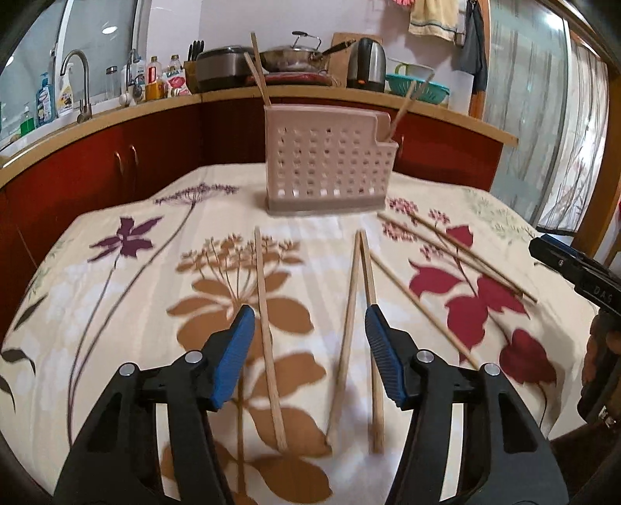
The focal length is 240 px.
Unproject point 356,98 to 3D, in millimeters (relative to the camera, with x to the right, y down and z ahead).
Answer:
(131, -446, 587)

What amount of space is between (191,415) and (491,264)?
0.360 meters

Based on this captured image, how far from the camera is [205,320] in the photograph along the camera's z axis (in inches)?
7.20

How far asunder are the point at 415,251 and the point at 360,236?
2.85 inches

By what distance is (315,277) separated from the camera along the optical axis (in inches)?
9.21

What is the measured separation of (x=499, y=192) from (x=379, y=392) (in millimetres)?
1693

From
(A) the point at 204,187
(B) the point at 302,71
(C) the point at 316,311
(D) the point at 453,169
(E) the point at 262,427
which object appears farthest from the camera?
(B) the point at 302,71

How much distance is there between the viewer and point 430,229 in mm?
325

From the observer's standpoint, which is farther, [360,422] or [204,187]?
[204,187]

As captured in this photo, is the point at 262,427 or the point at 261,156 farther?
the point at 261,156

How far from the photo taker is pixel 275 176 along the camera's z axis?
28.9cm

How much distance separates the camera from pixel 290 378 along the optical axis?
15.1 centimetres

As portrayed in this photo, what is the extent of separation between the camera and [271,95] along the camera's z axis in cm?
65.4

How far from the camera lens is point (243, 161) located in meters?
0.842

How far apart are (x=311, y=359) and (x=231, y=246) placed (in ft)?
0.521

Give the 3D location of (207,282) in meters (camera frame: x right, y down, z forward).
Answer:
(-0.101, 0.030, 0.217)

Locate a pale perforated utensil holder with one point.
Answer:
(324,165)

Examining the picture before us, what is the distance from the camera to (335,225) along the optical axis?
0.310m
